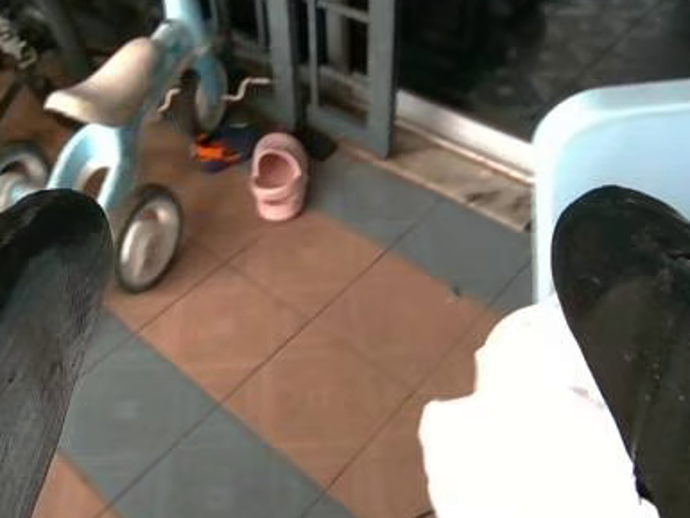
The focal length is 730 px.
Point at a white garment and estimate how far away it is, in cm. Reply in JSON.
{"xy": [545, 484], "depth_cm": 29.5}
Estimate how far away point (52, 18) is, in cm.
118.8
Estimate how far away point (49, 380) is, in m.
0.078
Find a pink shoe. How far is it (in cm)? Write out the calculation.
Location: (278, 176)
Edge pixels: (250, 177), (309, 177)
Apparent size = 309 - 250 = 59 px
Real size: about 9.8 cm
Distance = focal length * real size / apparent size = 730 * 9.8 / 59 = 121.3 cm
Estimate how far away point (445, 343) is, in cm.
100.2
